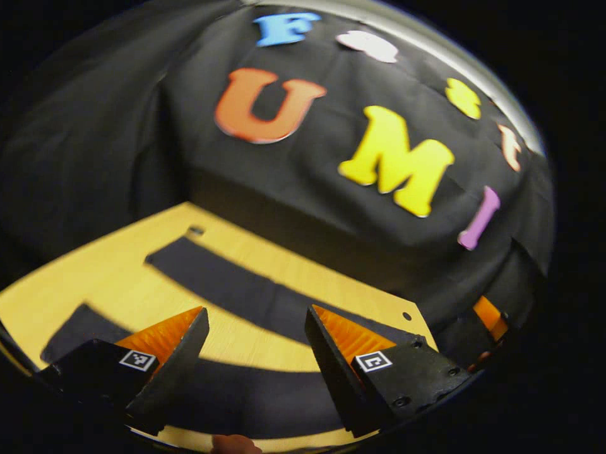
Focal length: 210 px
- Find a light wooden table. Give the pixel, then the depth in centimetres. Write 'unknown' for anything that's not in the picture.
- 113,277, 22.4 cm
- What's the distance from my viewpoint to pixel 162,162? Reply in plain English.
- The depth is 55.7 cm.
